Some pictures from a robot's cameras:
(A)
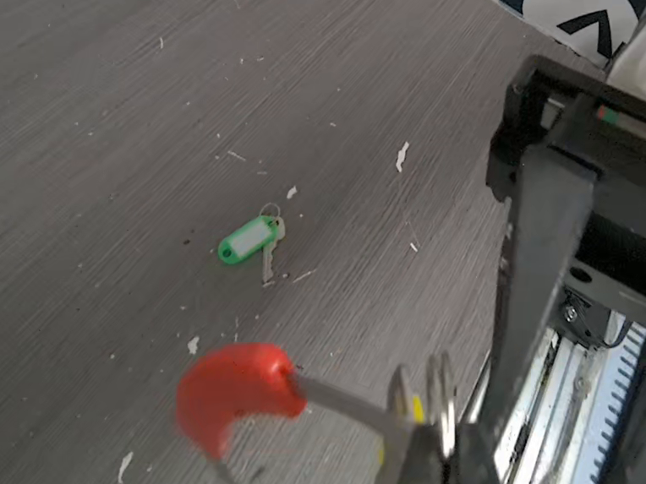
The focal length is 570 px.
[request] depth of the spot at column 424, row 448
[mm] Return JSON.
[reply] {"result_mm": 88}
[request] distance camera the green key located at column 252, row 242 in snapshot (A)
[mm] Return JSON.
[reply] {"result_mm": 477}
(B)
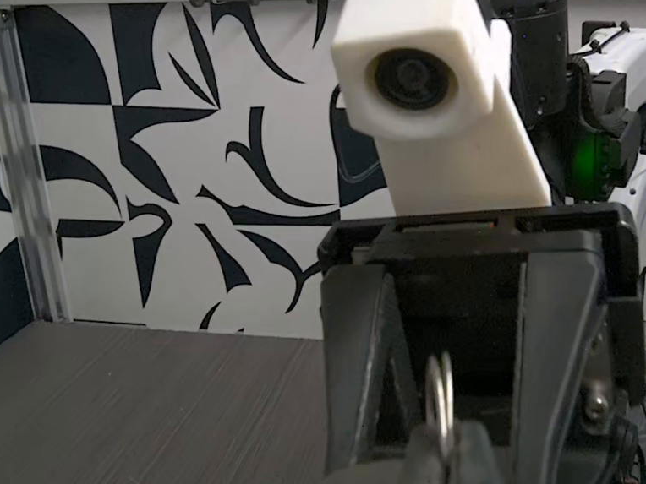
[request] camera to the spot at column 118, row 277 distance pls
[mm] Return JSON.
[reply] {"result_mm": 991}
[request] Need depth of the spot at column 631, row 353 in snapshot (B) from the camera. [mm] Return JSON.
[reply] {"result_mm": 168}
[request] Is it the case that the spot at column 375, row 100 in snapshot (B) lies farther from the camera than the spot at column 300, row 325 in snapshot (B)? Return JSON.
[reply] {"result": false}
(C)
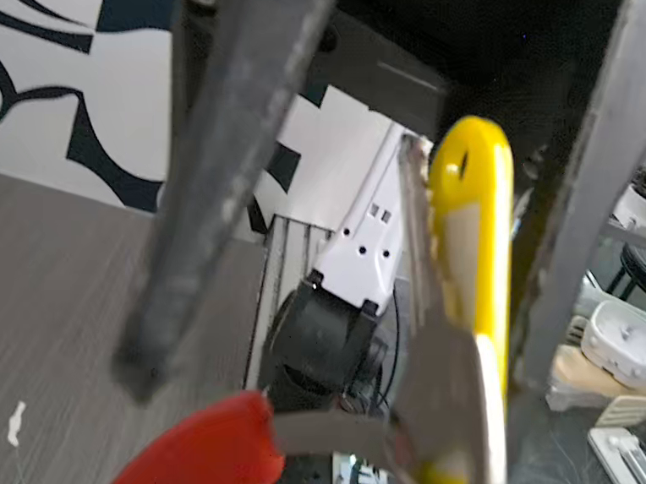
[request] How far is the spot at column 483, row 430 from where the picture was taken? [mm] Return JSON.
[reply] {"result_mm": 64}
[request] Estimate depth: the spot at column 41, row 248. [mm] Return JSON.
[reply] {"result_mm": 631}
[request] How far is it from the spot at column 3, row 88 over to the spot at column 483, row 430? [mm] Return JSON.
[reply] {"result_mm": 785}
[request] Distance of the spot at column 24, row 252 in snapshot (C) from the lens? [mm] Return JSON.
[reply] {"result_mm": 622}
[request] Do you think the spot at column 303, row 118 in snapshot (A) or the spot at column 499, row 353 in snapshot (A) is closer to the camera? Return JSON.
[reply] {"result": "spot at column 499, row 353 in snapshot (A)"}
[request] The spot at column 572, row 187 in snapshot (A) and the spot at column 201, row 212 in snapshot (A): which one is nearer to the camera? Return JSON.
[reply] {"result": "spot at column 572, row 187 in snapshot (A)"}
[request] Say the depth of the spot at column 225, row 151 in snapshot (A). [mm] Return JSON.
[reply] {"result_mm": 516}
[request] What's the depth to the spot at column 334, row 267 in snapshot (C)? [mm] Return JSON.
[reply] {"result_mm": 448}
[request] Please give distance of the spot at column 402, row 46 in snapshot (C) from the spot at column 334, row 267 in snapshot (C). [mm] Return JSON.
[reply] {"result_mm": 340}
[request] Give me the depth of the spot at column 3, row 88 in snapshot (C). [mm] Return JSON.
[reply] {"result_mm": 727}
